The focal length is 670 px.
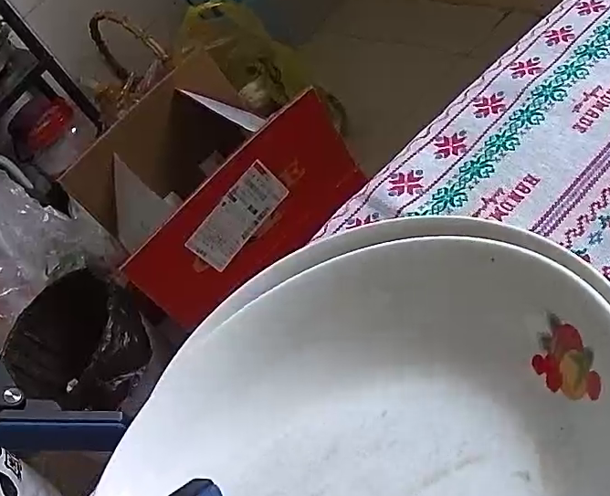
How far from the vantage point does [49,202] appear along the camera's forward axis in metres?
1.280

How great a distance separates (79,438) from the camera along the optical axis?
0.756ft

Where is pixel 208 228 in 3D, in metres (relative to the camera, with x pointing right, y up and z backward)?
(-0.113, 0.024, -0.794)

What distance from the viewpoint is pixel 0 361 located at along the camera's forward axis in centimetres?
25.3

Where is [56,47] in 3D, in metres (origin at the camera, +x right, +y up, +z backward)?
(-0.624, 0.501, -1.557)

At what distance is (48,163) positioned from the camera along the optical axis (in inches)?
54.54

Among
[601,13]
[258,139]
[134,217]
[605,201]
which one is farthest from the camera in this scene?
[134,217]

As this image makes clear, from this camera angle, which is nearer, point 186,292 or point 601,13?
point 601,13

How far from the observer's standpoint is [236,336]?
191mm

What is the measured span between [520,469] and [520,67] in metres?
0.218

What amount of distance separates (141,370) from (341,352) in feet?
2.323

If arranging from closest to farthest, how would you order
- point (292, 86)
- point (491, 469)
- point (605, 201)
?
1. point (491, 469)
2. point (605, 201)
3. point (292, 86)

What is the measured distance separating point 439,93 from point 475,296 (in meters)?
1.162

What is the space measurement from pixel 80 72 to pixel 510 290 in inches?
64.21

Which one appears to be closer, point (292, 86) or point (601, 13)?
point (601, 13)

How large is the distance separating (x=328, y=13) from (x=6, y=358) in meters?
1.167

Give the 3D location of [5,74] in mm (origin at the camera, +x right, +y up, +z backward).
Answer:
(-653, 382, -1336)

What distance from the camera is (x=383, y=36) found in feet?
4.905

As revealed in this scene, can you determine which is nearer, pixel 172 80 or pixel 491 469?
pixel 491 469

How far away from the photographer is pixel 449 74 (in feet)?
4.265

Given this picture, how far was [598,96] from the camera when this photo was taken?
27.6 cm

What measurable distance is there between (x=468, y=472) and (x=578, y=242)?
0.371ft

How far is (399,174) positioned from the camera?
0.302m
